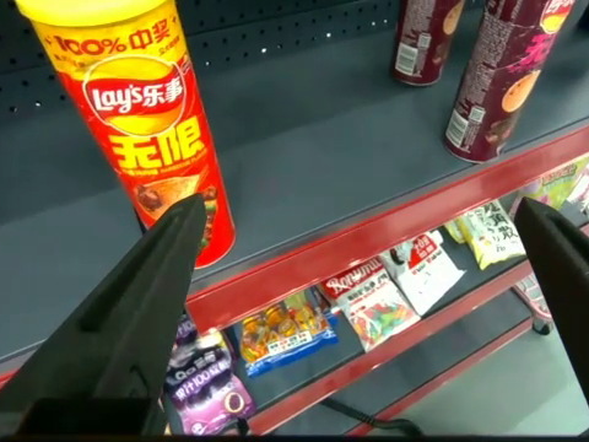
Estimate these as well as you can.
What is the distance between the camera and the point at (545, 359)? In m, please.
1.210m
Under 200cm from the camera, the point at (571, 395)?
yes
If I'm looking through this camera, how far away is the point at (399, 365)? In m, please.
1.082m
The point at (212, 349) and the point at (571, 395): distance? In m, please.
1.129m
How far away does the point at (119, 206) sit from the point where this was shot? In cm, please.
38.5cm
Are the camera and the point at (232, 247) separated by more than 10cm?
yes
